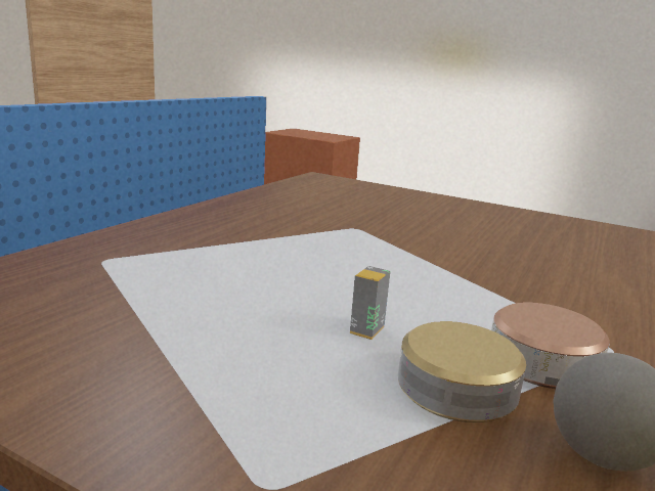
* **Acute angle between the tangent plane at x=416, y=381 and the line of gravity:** 0°
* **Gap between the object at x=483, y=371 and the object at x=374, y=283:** 44 millimeters
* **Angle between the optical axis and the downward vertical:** 72°
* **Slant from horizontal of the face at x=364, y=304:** 90°
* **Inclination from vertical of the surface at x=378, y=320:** 0°
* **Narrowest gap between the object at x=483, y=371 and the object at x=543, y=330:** 7 millimeters
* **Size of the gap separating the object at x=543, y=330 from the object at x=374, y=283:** 88 millimeters
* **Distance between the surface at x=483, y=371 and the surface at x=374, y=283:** 120 millimeters
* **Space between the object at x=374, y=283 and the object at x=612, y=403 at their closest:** 152 millimeters
